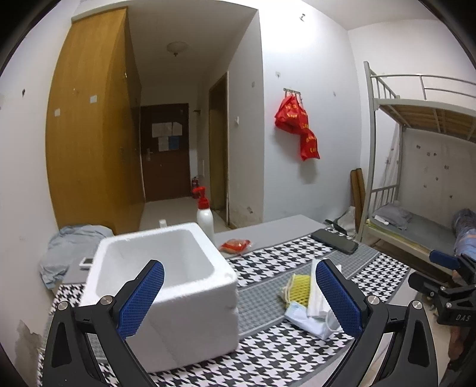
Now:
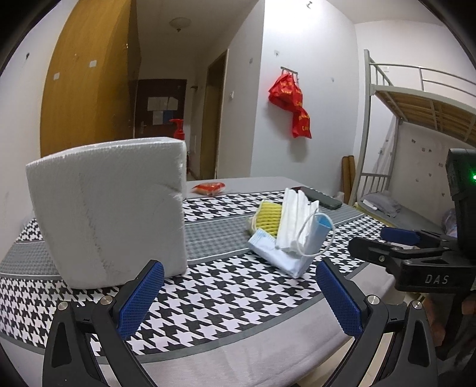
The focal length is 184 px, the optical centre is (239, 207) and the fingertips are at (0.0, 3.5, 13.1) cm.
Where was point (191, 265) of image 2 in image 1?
[240, 339]
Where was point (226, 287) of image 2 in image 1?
[272, 355]
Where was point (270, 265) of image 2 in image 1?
[303, 330]
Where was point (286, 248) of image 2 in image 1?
[315, 316]
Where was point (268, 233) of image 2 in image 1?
[300, 304]
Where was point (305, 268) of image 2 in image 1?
[331, 331]
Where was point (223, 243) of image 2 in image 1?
[262, 313]
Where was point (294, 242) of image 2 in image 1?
[321, 311]
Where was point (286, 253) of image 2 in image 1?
[315, 318]
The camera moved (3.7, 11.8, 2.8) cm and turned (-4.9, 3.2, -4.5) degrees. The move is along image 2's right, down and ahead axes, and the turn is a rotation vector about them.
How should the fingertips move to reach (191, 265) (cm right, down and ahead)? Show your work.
Match in image 1: (240, 339)
Lens distortion: too large to triangulate
Depth ≈ 23.7 cm
Right of the camera ≈ -6.6 cm
Down from the camera ≈ 7.9 cm
From the fingertips = (right, down, depth) − fingertips = (-6.6, 7.9, 23.7) − (0.0, 3.5, 13.1) = (-6.6, 4.4, 10.6) cm
Would the fingertips close on that exact spot? no
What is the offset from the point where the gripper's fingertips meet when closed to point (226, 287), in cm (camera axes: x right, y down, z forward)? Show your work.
Match in image 1: (272, 355)
Lens distortion: too large to triangulate
Depth ≈ 20.6 cm
Right of the camera ≈ -1.5 cm
Down from the camera ≈ 9.7 cm
From the fingertips = (right, down, depth) − fingertips = (-1.5, 9.7, 20.6) − (0.0, 3.5, 13.1) = (-1.5, 6.2, 7.5) cm
Would the fingertips close on that exact spot? no
